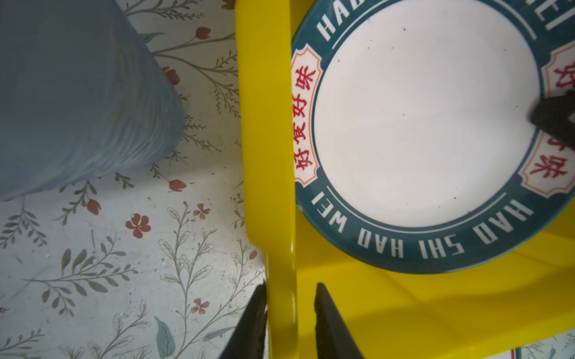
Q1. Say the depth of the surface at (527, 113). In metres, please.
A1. 0.127 metres

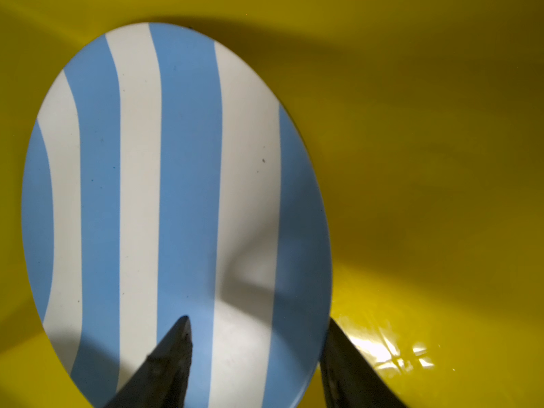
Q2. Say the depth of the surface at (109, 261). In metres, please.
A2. 0.126 metres

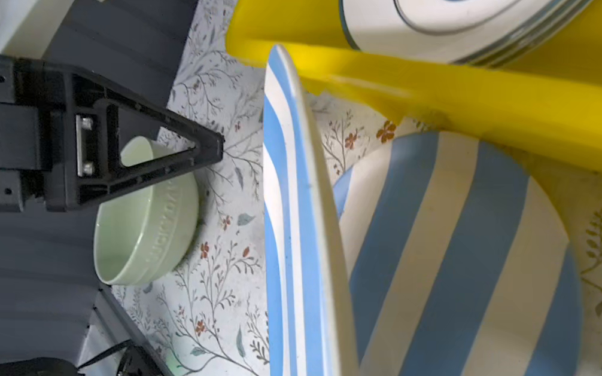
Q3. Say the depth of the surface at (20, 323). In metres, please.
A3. 0.648 metres

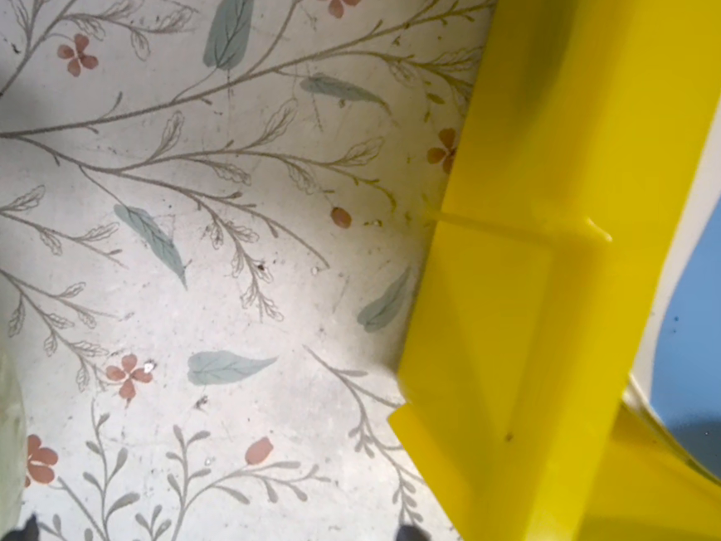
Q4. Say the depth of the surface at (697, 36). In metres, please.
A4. 0.110 metres

